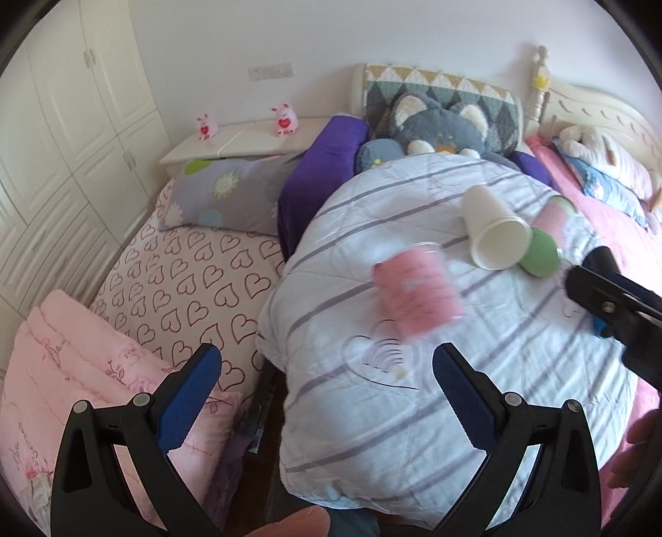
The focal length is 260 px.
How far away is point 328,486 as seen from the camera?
18.2cm

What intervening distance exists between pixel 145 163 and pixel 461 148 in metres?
1.853

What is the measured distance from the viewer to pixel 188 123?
4.333 ft

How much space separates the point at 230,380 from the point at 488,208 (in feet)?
2.240

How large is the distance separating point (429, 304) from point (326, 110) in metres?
1.270

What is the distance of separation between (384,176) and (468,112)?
701 millimetres

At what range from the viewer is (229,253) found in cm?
88.8

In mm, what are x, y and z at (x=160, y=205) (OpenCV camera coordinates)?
(-888, -361, 1131)

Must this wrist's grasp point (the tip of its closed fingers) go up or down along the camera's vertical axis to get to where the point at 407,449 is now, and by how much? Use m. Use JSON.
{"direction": "down", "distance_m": 0.103}

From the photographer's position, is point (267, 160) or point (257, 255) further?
point (267, 160)

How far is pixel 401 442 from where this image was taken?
6.31 inches

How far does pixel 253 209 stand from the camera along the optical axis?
0.893 meters

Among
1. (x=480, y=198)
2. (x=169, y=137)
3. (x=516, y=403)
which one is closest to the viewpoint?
(x=516, y=403)

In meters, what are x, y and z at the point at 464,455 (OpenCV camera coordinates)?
(0.112, 0.148, 0.143)

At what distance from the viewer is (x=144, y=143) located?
125.0 cm

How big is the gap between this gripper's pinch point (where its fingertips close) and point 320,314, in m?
0.105

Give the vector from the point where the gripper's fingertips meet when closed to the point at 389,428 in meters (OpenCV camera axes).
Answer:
(0.051, 0.088, 0.038)

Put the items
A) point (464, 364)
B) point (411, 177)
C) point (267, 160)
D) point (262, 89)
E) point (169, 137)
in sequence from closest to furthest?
point (464, 364)
point (411, 177)
point (267, 160)
point (262, 89)
point (169, 137)

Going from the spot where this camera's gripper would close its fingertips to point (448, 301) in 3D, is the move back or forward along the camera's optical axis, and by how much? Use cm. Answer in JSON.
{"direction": "forward", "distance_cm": 4.5}

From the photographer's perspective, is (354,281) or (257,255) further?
(257,255)

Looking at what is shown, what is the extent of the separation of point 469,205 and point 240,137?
123.6 centimetres

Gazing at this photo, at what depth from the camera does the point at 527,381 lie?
0.553 feet

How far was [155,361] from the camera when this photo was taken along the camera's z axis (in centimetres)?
48.9

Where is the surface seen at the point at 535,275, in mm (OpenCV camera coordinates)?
(259, 4, 236)

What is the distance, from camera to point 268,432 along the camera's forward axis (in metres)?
0.754

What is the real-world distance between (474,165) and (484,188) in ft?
0.566

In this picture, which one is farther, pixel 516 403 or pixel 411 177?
pixel 411 177
